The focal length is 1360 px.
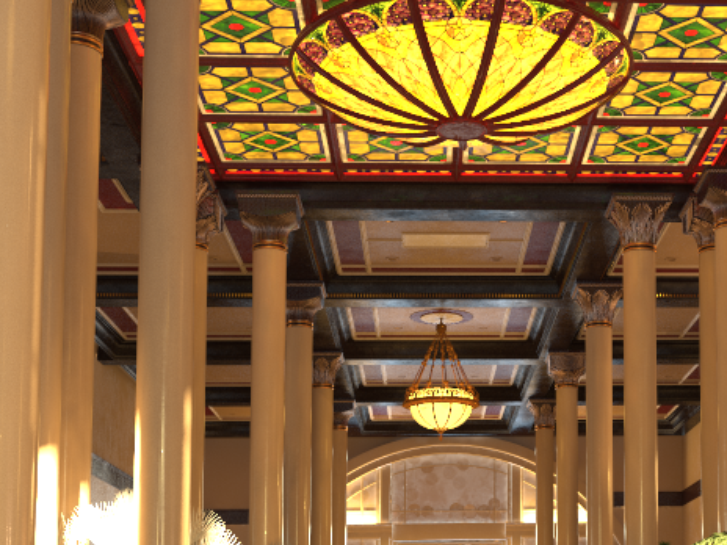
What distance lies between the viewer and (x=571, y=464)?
21504 millimetres

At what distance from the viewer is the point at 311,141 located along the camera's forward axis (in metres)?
14.3

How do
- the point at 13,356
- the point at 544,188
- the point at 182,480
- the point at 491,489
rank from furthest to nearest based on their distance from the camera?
the point at 491,489 → the point at 544,188 → the point at 182,480 → the point at 13,356

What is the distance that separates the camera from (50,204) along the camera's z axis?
9.12 m

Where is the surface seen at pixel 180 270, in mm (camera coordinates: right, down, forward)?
(-1148, 7, 8958)

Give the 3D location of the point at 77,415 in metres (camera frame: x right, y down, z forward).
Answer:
(-1.94, 0.99, 9.57)

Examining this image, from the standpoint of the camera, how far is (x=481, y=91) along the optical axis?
11722mm

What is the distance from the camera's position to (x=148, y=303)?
8.89 metres

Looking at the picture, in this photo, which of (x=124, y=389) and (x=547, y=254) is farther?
(x=124, y=389)

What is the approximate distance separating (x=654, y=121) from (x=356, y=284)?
21.0ft

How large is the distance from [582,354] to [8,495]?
17372 millimetres

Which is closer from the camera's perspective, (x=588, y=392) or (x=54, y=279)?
(x=54, y=279)

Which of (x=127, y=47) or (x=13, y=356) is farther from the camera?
(x=127, y=47)

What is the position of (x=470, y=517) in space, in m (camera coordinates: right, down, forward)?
(2.42, 5.40, 29.97)

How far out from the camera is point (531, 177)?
15.1 meters

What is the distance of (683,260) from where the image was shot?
18091 mm

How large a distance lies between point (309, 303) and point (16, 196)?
1269cm

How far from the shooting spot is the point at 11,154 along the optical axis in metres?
5.51

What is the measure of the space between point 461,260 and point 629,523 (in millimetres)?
5343

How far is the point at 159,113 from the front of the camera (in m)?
9.21

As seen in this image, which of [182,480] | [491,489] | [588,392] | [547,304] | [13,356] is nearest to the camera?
[13,356]

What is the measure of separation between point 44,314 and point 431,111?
4.33 metres

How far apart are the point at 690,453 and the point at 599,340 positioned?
1248 centimetres
